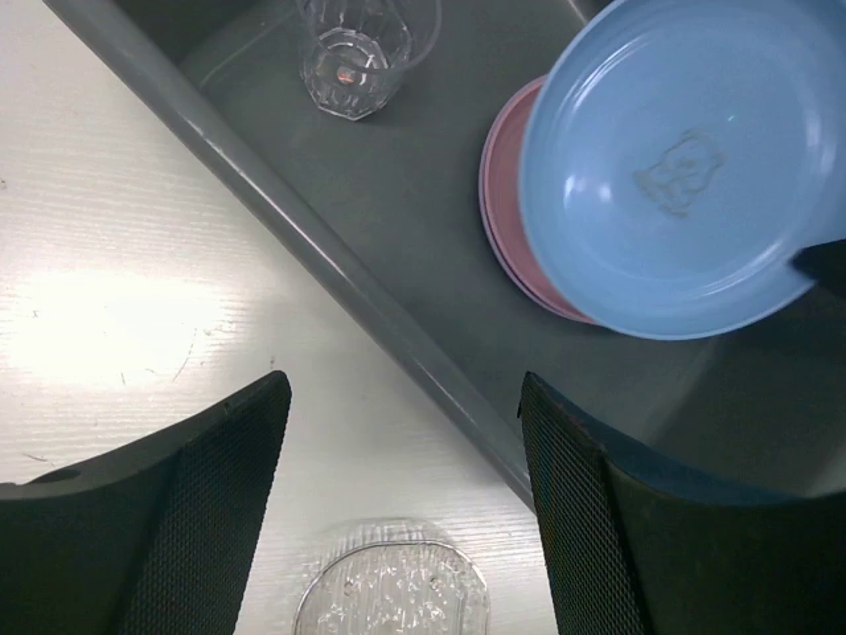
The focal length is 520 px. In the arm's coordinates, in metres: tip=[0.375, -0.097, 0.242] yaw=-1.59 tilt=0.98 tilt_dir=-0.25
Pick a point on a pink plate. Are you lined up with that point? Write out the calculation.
Pink plate: pixel (500, 155)
Where the gripper would land if lowered straight down: (313, 365)
Error right in the picture ≈ 0.128 m
Error up in the picture ≈ 0.154 m
Picture right, in the arm's axes = (cos(yaw), sin(yaw)) = (cos(-1.59), sin(-1.59)) = (-0.019, -1.000)
Picture up, in the arm's axes = (-sin(yaw), cos(yaw)) = (1.000, -0.019)
Move = error right × picture right + error up × picture up = 0.128 × (-0.019, -1.000) + 0.154 × (1.000, -0.019) = (0.152, -0.131) m
Target = tip + move = (0.375, -0.097) + (0.152, -0.131) = (0.527, -0.228) m
Distance to move = √(0.152² + (-0.131)²) = 0.201 m
Lined up (within 0.02 m)? 0.201 ≥ 0.02, so no
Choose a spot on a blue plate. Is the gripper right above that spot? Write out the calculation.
Blue plate: pixel (682, 159)
Where the gripper would land if lowered straight down: (313, 365)
Error right in the picture ≈ 0.194 m
Error up in the picture ≈ 0.122 m
Picture right, in the arm's axes = (cos(yaw), sin(yaw)) = (cos(-1.59), sin(-1.59)) = (-0.019, -1.000)
Picture up, in the arm's axes = (-sin(yaw), cos(yaw)) = (1.000, -0.019)
Move = error right × picture right + error up × picture up = 0.194 × (-0.019, -1.000) + 0.122 × (1.000, -0.019) = (0.118, -0.196) m
Target = tip + move = (0.375, -0.097) + (0.118, -0.196) = (0.493, -0.293) m
Distance to move = √(0.118² + (-0.196)²) = 0.229 m
Lined up (within 0.02 m)? 0.229 ≥ 0.02, so no
